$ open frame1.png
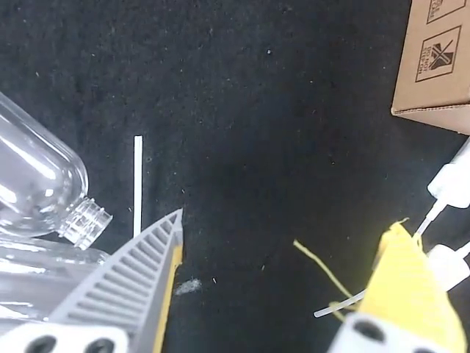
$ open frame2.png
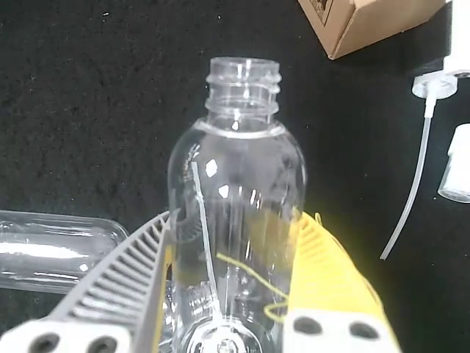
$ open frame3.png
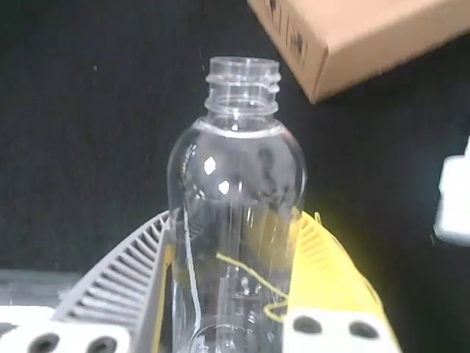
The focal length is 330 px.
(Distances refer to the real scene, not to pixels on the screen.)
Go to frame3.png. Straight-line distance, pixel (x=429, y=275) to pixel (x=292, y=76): 15.8 cm.
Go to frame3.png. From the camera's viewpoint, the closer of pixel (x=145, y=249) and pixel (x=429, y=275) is pixel (x=145, y=249).
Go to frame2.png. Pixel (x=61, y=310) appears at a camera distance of 7.9 cm.
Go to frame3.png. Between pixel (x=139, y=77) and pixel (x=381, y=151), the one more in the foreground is pixel (x=381, y=151).
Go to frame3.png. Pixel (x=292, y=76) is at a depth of 24.9 cm.
